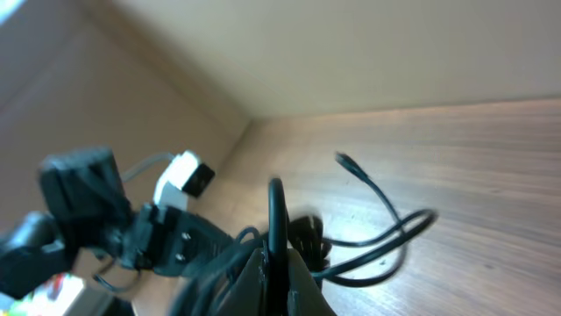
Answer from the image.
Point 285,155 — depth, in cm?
84.3 centimeters.

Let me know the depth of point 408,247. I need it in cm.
44.4 centimeters.

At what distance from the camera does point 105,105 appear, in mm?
894 millimeters.

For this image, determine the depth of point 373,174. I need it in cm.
57.8 centimeters.

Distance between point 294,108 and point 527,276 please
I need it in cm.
69.0 centimeters.

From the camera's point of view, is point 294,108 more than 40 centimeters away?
Yes.

